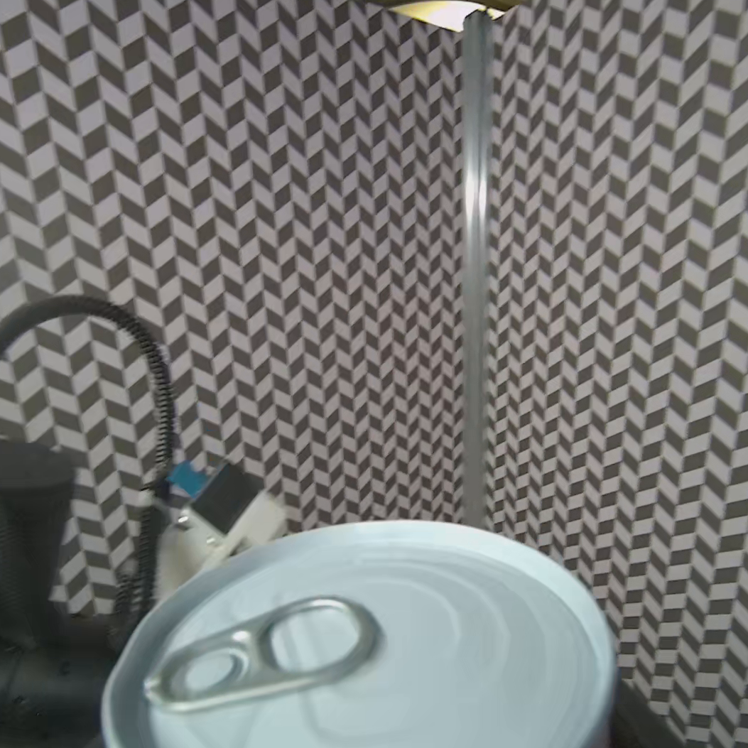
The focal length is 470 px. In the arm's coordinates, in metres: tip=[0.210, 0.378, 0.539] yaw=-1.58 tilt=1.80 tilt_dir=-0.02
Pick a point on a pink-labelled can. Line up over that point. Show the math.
Pink-labelled can: at (374, 676)
Spot straight below the gripper: (365, 697)
Offset right in the picture ≈ 0.002 m
Offset up in the picture ≈ -0.002 m
Picture right, in the arm's axes = (cos(yaw), sin(yaw)) = (cos(-1.58), sin(-1.58)) = (-0.009, -1.000)
Picture up, in the arm's axes = (-sin(yaw), cos(yaw)) = (1.000, -0.009)
Move = offset right · picture right + offset up · picture up = 0.002 · (-0.009, -1.000) + (-0.002) · (1.000, -0.009) = (-0.002, -0.002) m
New position = tip + move = (0.210, 0.378) + (-0.002, -0.002) = (0.208, 0.376) m
Length of the move = √((-0.002)² + (-0.002)²) = 0.003 m
Lined up before moving (within 0.02 m)? 0.003 < 0.02, so yes
